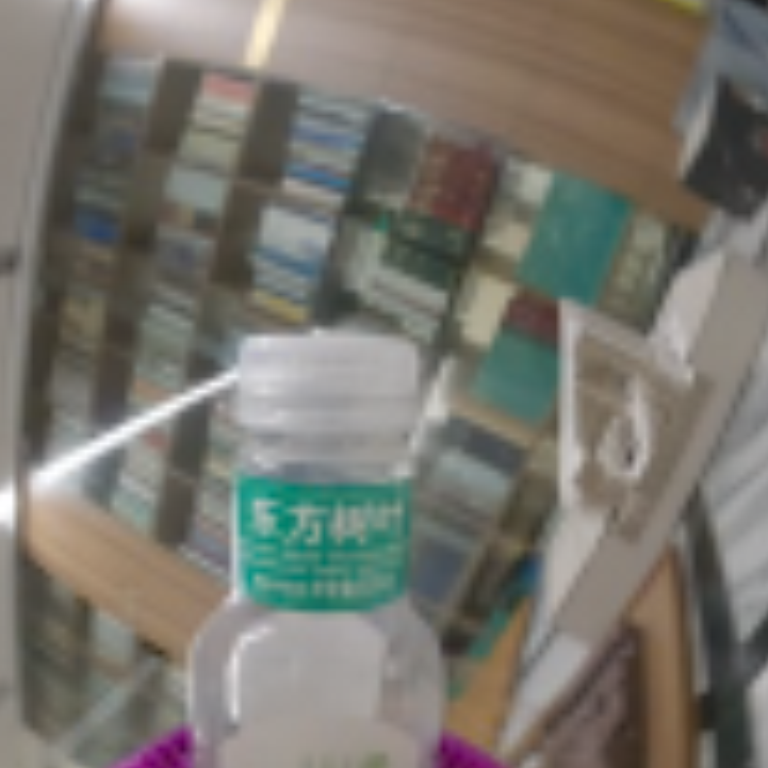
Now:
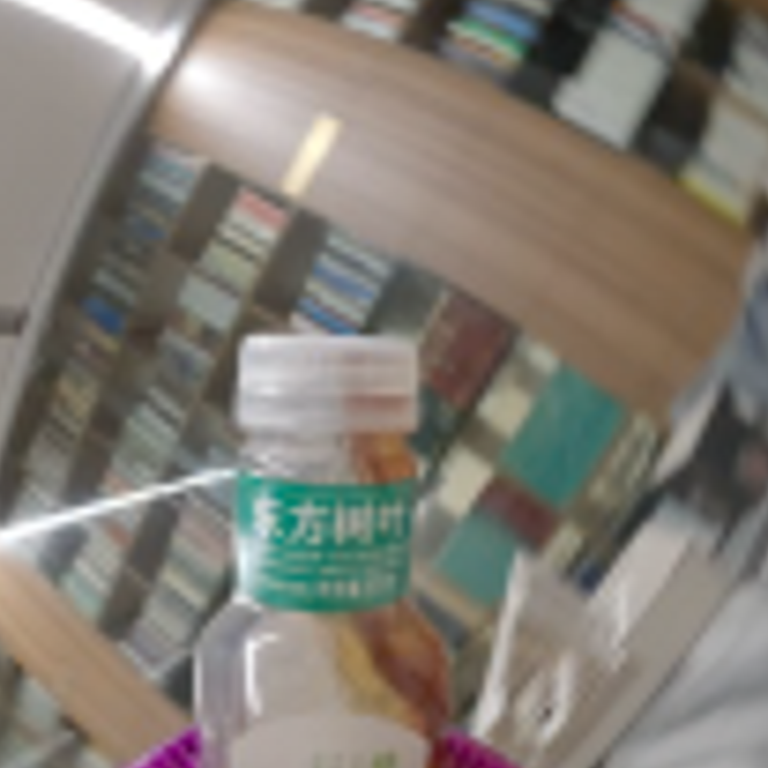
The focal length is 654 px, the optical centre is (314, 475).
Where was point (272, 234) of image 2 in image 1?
[244, 109]
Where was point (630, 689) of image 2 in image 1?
[708, 407]
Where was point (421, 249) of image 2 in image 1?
[395, 89]
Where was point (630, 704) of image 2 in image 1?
[711, 425]
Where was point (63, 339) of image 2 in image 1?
[59, 264]
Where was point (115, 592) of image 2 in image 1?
[164, 498]
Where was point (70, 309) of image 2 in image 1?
[61, 233]
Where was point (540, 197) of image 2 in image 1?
[501, 19]
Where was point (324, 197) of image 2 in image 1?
[288, 62]
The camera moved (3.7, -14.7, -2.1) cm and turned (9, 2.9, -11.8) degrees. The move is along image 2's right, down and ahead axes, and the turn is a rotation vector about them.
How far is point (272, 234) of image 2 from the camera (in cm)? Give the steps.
Same point in image 1: (244, 109)
Lens distortion: too large to triangulate
Estimated depth ≈ 247.5 cm
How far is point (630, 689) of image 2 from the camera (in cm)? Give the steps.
Same point in image 1: (708, 407)
Lens distortion: too large to triangulate
Estimated depth ≈ 72.8 cm
